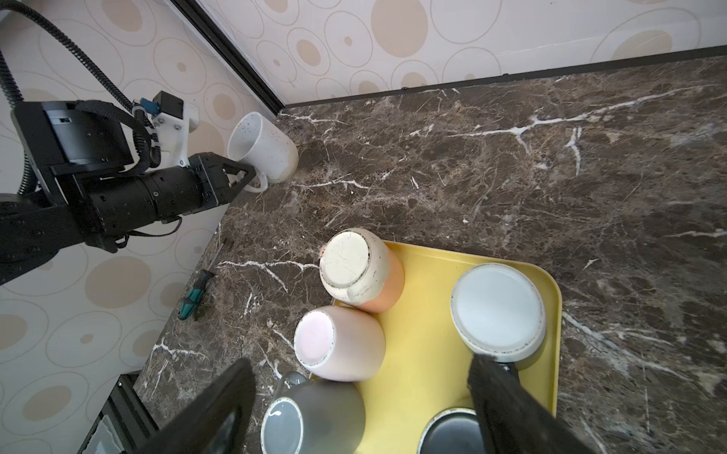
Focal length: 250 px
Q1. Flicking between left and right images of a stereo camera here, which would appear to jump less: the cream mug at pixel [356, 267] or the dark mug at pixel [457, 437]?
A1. The cream mug

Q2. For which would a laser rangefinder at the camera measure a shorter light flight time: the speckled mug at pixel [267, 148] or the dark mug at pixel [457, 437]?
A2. The dark mug

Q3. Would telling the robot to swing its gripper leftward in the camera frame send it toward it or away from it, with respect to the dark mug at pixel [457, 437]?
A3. Away from it

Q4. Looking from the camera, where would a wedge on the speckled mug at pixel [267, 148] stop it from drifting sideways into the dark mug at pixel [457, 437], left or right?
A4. Right

